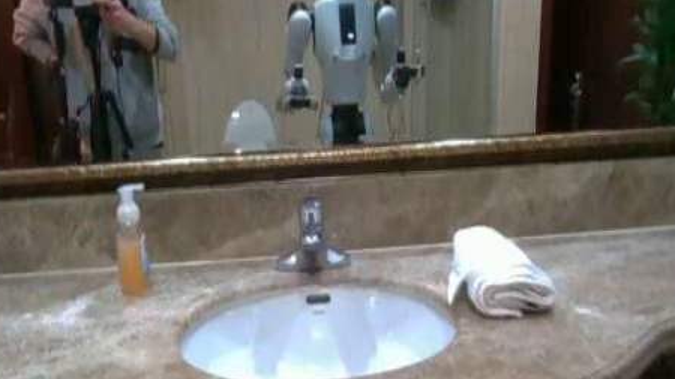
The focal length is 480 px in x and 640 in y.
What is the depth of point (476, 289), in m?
0.704
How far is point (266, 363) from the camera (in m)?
0.657
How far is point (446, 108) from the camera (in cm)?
304.7
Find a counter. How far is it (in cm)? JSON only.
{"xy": [674, 304], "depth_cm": 70.7}
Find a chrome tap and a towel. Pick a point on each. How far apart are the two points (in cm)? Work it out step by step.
Chrome tap: pixel (312, 238), depth ~ 81.8 cm
Towel: pixel (498, 273), depth ~ 69.5 cm
Difference in the image plane ~ 27.2 cm
Depth difference = 81.8 - 69.5 = 12.3 cm
Distance = sqrt(difference in the image plane**2 + depth difference**2) = sqrt(27.2**2 + 12.3**2) = 29.9 cm
